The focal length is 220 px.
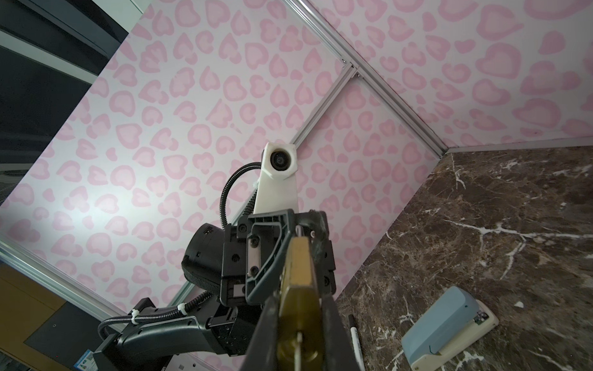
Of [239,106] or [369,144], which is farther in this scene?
[369,144]

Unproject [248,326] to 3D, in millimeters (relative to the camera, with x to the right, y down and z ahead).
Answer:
(-58, 159, 262)

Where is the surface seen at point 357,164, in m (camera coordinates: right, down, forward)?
(0.206, -0.065, 0.731)

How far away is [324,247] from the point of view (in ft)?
0.47

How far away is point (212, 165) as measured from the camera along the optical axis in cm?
68.2

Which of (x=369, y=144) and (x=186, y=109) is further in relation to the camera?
(x=369, y=144)

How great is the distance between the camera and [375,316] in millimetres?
522

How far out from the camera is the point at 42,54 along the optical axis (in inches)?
58.46

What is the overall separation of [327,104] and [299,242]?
62.6 cm

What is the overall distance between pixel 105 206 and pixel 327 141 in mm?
705

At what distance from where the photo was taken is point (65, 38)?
2032mm

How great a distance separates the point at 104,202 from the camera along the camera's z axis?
25.78 inches

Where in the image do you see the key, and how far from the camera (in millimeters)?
[299,351], 64 millimeters

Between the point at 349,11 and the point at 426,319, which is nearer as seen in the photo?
the point at 426,319

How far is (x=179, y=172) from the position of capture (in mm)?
674

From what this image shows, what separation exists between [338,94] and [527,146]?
462 mm

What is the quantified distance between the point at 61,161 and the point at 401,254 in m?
0.99

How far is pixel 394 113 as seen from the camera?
2.363 feet
